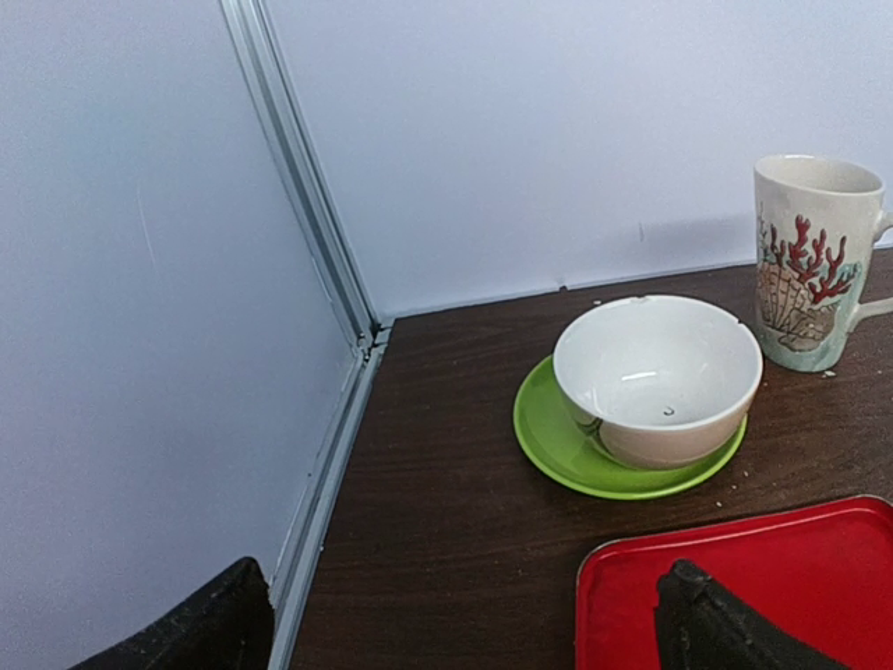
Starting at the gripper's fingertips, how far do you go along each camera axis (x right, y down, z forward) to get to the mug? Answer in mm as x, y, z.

(213, -128, 117)

